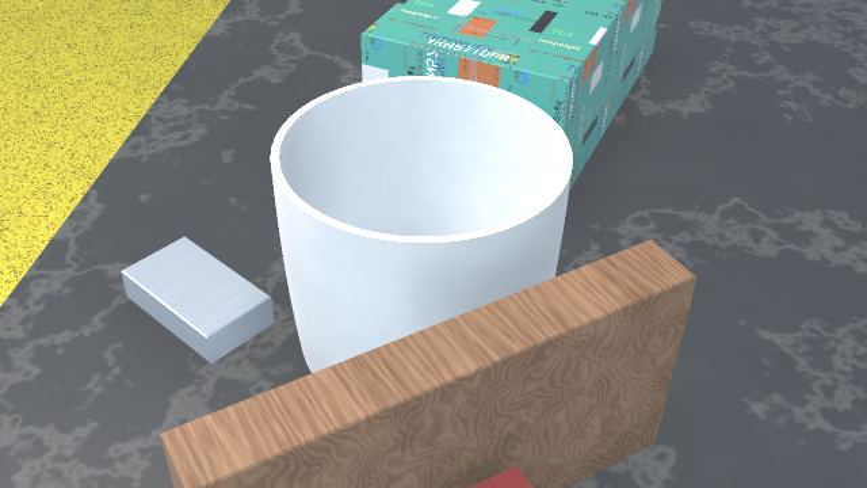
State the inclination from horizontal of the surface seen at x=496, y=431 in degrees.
90

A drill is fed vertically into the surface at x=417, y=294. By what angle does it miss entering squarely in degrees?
89

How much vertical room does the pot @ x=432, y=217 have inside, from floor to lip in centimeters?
12

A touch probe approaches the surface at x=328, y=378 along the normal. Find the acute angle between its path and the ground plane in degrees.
90

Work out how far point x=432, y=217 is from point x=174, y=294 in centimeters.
16

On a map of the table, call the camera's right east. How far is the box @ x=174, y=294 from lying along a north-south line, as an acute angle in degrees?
49

